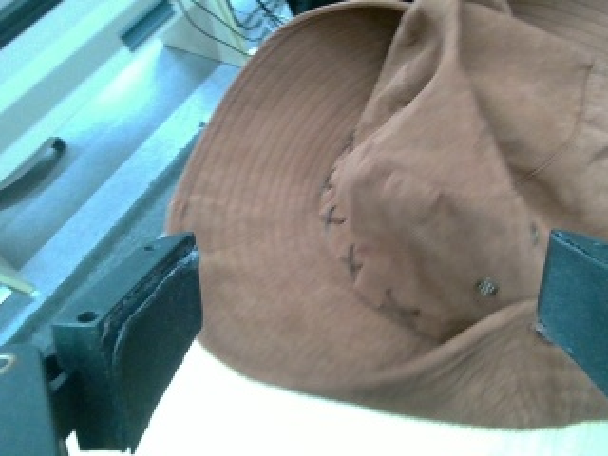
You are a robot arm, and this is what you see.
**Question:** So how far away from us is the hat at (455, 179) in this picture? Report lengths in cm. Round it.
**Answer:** 15 cm

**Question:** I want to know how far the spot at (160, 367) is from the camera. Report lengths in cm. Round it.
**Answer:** 8 cm

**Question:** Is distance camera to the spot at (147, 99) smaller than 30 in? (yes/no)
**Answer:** no

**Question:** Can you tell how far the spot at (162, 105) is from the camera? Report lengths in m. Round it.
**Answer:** 1.72 m

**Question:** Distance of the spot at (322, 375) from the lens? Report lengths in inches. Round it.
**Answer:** 8 in

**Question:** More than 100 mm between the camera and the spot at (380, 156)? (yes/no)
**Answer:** yes

